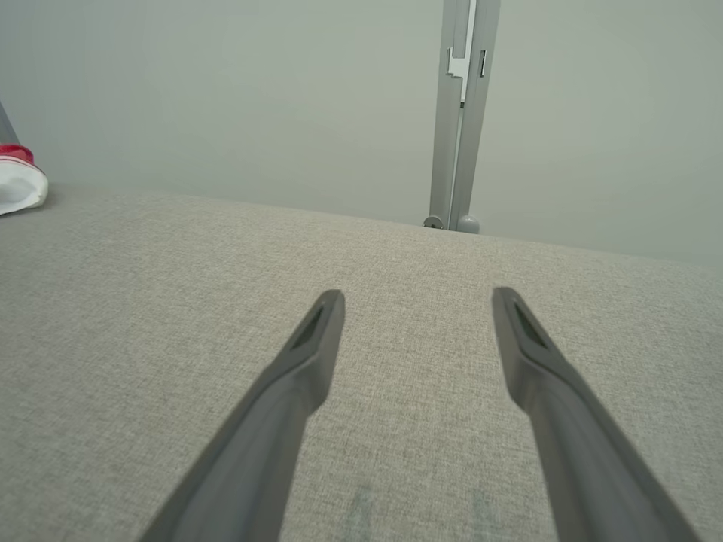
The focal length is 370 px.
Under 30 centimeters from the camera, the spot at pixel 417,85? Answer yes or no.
No.
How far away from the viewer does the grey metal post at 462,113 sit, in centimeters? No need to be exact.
Roughly 49 centimeters.
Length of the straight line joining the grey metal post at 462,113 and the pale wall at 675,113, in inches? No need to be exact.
Roughly 10 inches.
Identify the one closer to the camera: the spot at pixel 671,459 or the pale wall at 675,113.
The spot at pixel 671,459.
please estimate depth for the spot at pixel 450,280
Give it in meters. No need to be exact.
Roughly 0.27 meters.
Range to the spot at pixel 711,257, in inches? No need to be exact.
Roughly 19 inches.
